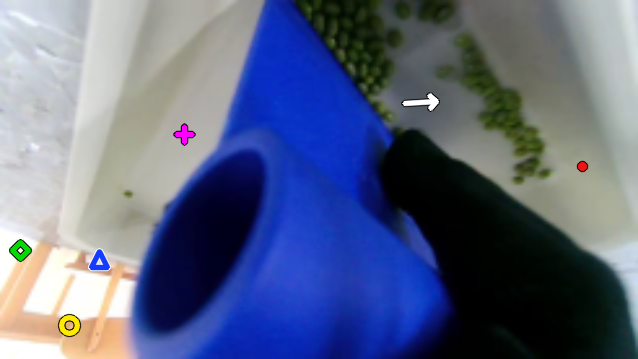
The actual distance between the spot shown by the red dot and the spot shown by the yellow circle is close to 52.7 centimeters.
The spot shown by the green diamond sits 33.7 centimeters from the camera.
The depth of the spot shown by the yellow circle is 33.6 centimeters.
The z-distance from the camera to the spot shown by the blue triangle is 38.9 centimeters.
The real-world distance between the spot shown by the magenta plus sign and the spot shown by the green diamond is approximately 36.9 centimeters.
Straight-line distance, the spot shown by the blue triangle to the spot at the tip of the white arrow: 47.5 centimeters.
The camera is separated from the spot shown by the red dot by 14.5 centimeters.
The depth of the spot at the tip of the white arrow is 12.1 centimeters.
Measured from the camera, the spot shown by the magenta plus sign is 15.3 centimeters away.
